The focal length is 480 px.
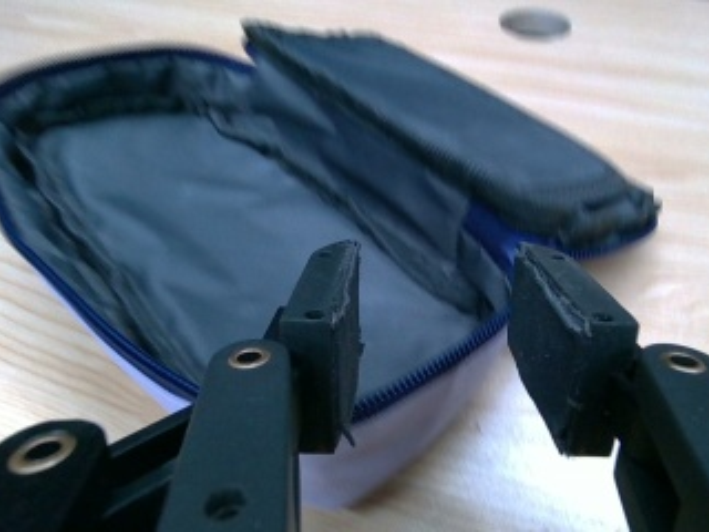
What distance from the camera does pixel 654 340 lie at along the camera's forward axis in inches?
6.30

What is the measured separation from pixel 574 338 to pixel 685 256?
5.99 inches

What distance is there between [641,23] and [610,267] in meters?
0.24

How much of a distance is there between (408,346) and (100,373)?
10.7 cm

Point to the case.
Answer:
[204,222]

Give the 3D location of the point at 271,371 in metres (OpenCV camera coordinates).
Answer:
(-0.011, 0.015, 0.068)

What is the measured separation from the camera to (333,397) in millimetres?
74

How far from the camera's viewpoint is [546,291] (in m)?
0.08

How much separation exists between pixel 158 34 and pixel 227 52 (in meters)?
0.07

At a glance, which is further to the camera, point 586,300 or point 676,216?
point 676,216

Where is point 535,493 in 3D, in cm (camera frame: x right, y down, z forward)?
(5.2, 6.5, 13.3)

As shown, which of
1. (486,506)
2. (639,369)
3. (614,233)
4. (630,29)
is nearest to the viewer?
(639,369)

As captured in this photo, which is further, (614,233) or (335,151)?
(335,151)

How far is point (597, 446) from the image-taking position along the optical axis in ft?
0.24

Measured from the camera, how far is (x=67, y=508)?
5.0 cm

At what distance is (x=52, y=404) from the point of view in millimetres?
168

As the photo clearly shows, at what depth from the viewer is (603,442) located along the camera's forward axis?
7.2cm

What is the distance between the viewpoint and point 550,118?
252 mm
